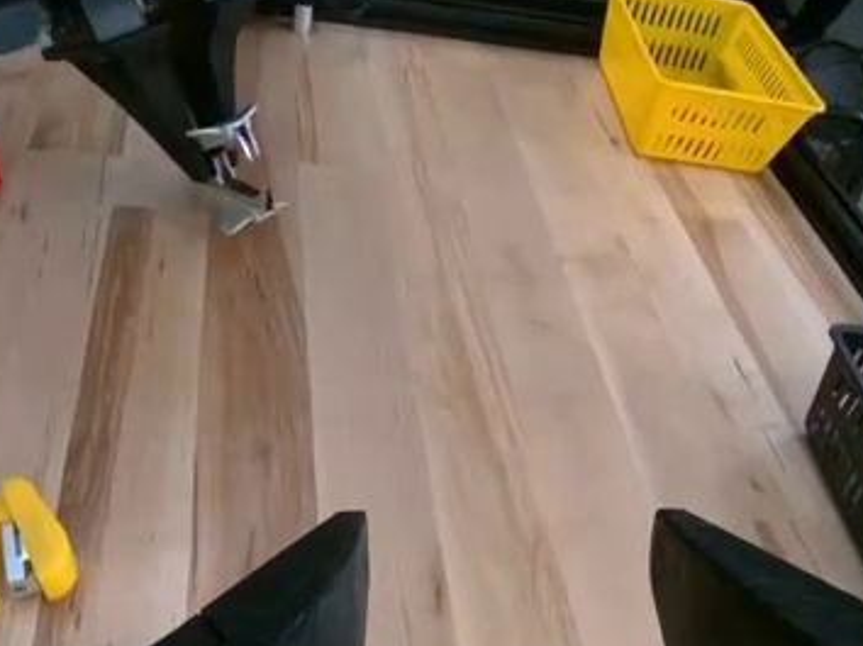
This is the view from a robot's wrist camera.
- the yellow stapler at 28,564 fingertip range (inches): 8
